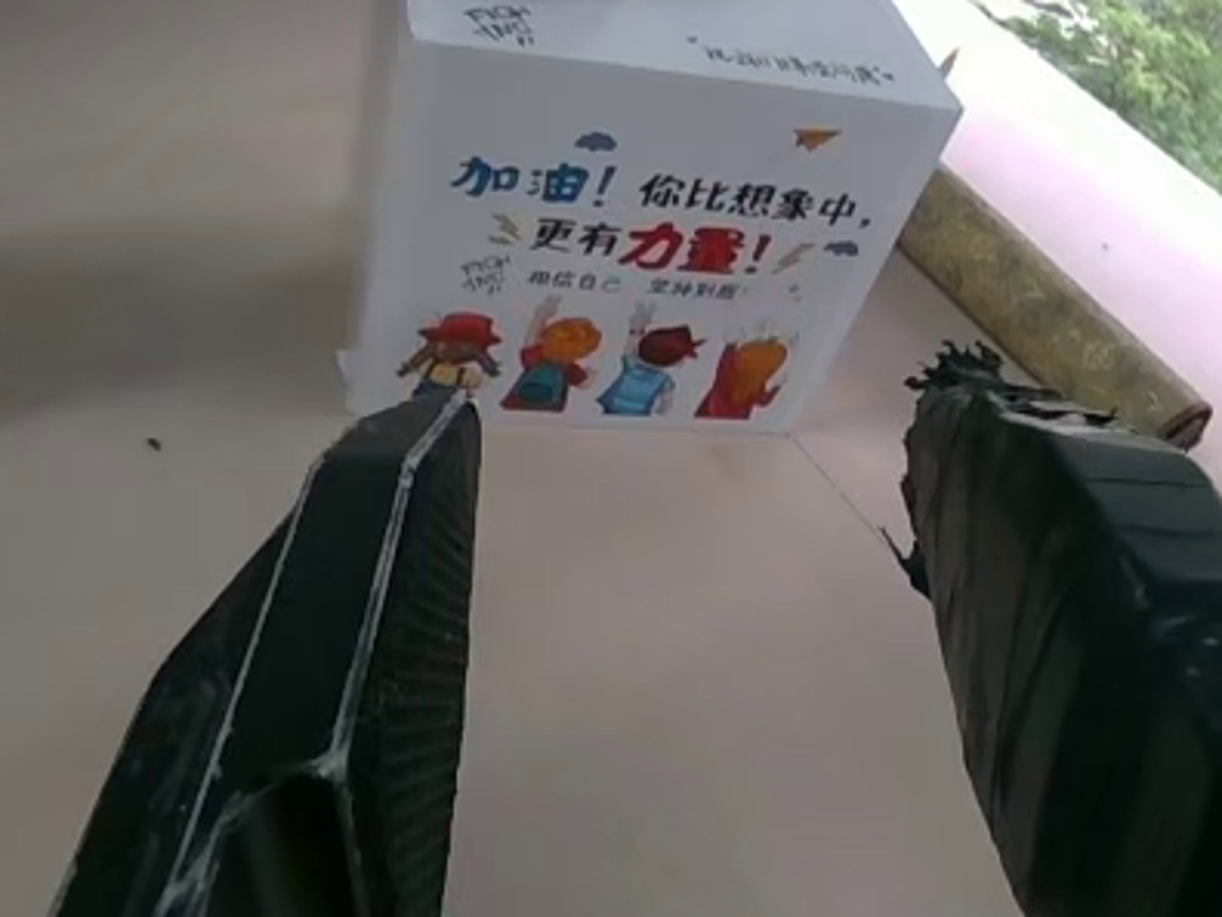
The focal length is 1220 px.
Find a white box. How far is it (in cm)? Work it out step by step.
Location: (649, 177)
Edge pixels: (372, 140), (917, 188)
Size in the image = √((917 - 372)² + (188 - 140)²) = 547 px
Actual size ≈ 17.3 cm
Depth = focal length × actual size / size in the image = 1220 × 17.3 / 547 = 38.6 cm
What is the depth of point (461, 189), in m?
0.371
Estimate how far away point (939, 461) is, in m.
0.098
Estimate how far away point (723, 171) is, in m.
0.379
